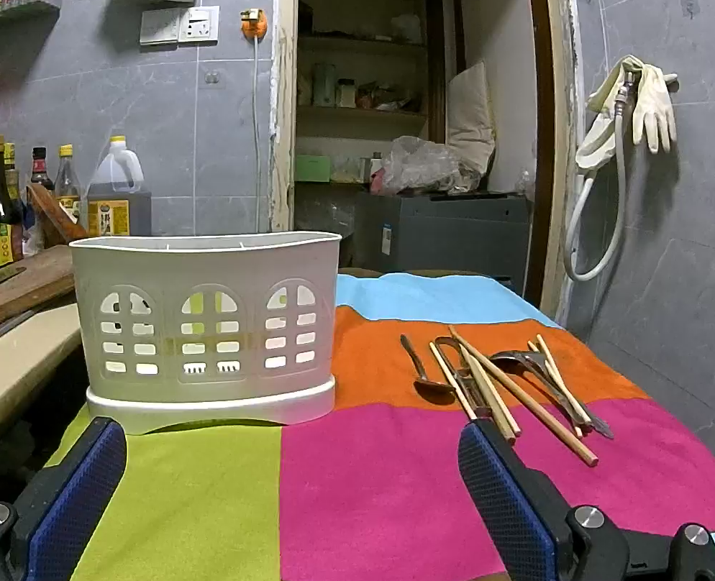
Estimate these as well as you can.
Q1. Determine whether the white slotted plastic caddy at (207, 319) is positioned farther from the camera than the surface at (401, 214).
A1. no

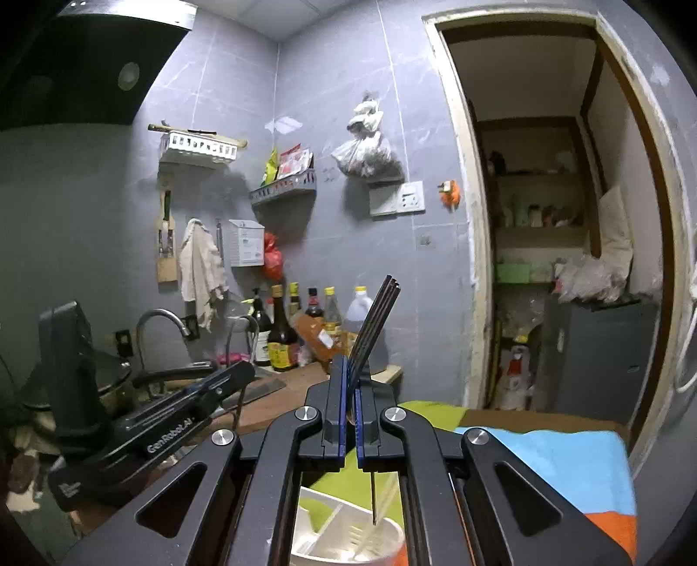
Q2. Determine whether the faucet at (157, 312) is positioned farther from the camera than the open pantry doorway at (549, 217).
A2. no

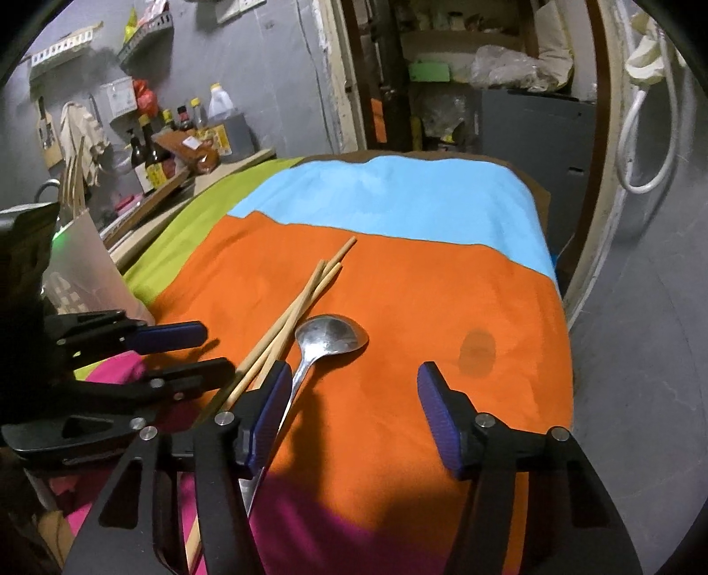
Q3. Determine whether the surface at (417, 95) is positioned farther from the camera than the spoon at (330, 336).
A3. yes

